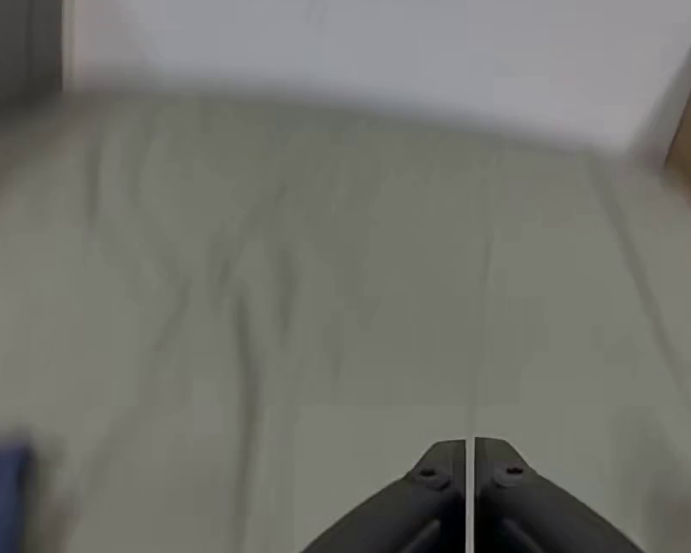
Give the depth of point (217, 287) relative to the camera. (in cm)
48.2 cm.

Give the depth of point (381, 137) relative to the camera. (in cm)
90.0 cm.

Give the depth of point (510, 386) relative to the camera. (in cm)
40.9 cm.

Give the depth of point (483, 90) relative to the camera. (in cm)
100.4 cm.

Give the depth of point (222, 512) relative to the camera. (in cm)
29.7 cm.

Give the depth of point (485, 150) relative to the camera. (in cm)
91.9 cm.

